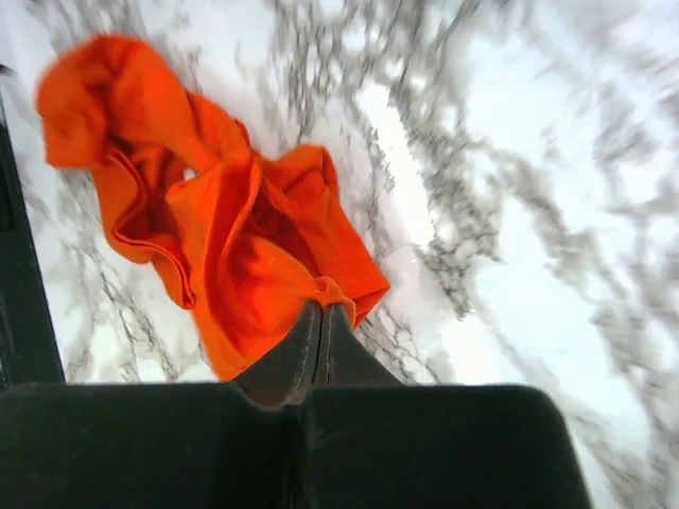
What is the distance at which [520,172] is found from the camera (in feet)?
1.095

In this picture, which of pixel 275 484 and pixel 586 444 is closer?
pixel 275 484

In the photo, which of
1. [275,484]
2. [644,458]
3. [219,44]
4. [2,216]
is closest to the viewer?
[275,484]

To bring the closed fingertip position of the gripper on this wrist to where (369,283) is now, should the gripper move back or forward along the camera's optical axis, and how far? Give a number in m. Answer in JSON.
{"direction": "forward", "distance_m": 0.186}

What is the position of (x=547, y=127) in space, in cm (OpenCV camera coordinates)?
(16.5, -10.3, 33.1)

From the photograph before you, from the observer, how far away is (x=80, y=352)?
0.399 m

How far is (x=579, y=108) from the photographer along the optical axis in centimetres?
32.7

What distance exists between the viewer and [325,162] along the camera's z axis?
34.6cm

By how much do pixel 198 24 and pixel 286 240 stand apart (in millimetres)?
231

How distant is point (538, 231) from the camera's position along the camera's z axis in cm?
33.0

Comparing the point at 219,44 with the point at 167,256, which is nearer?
the point at 167,256

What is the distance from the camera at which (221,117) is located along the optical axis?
32.6 centimetres

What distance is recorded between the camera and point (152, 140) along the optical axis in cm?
35.1

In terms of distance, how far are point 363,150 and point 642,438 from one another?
1.032 ft

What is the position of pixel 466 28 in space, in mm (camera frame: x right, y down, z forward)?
(103, -191, 344)

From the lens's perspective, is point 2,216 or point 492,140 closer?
point 492,140

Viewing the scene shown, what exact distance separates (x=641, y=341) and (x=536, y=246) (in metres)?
0.106

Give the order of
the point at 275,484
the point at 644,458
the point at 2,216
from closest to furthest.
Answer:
the point at 275,484 < the point at 644,458 < the point at 2,216

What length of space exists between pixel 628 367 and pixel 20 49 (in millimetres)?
633

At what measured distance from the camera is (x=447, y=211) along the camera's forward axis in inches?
13.50

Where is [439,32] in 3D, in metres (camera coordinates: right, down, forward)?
(0.082, -0.189, 0.348)

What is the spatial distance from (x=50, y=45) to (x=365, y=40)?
12.62 inches

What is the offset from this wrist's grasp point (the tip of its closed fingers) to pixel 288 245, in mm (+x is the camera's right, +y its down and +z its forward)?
(-37, -29, 182)

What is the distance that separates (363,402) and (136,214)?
364mm

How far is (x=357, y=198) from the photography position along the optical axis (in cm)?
35.6

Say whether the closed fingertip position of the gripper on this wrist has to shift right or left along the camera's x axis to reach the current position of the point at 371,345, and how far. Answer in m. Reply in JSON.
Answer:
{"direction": "right", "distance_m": 0.031}

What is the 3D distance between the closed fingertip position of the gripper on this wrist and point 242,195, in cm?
15.4
